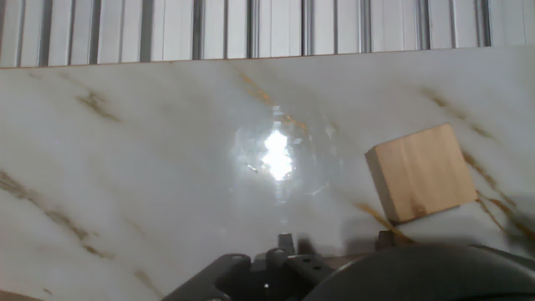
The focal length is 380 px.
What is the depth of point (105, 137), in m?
0.309
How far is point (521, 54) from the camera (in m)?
0.286
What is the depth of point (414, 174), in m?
0.236
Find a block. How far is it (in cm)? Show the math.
Location: (419, 168)
Edges: (408, 135), (432, 212)
Size in pixels = sqrt((432 - 408)^2 + (212 - 135)^2) = 81 px
Actual size ≈ 5.0 cm
Depth = focal length * actual size / size in pixels = 380 * 5.0 / 81 = 23.5 cm
